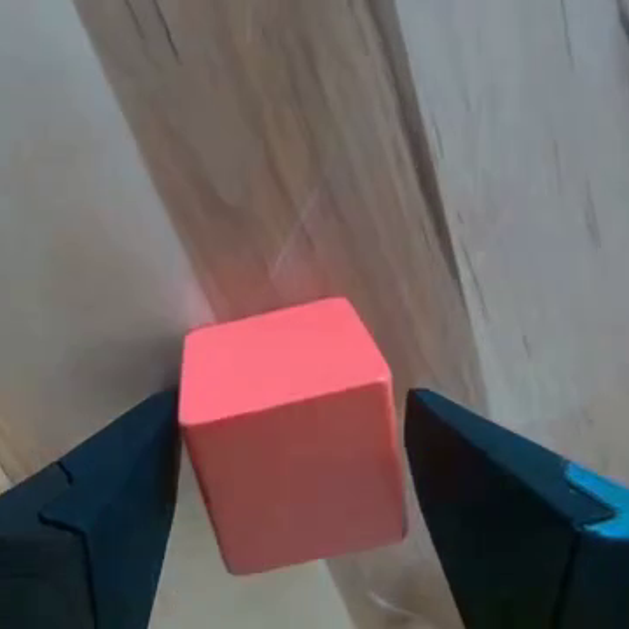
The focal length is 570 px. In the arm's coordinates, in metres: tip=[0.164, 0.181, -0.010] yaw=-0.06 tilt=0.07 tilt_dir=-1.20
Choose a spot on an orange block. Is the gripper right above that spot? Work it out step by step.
Orange block: at (287, 387)
Spot straight below the gripper: (300, 412)
Gap right in the picture ≈ -0.005 m
Gap up in the picture ≈ 0.020 m
Picture right, in the arm's axes = (cos(yaw), sin(yaw)) = (cos(-0.06), sin(-0.06)) = (0.998, -0.060)
Picture up, in the arm's axes = (-sin(yaw), cos(yaw)) = (0.060, 0.998)
Move = gap right × picture right + gap up × picture up = -0.005 × (0.998, -0.060) + 0.020 × (0.060, 0.998) = (-0.004, 0.020) m
Goal = tip + move = (0.164, 0.181) + (-0.004, 0.020) = (0.160, 0.201) m
Length of the move = √((-0.004)² + 0.020²) = 0.02040 m
Lined up (within 0.02 m)? 0.02040 ≥ 0.02, so no
